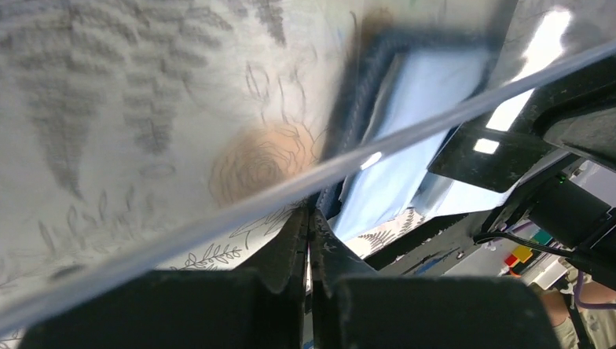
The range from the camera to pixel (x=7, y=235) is 8.4 cm.
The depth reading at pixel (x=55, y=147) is 7.7 cm.
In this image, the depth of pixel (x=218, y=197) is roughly 11.7 cm.
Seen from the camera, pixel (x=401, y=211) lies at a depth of 20.6 cm.
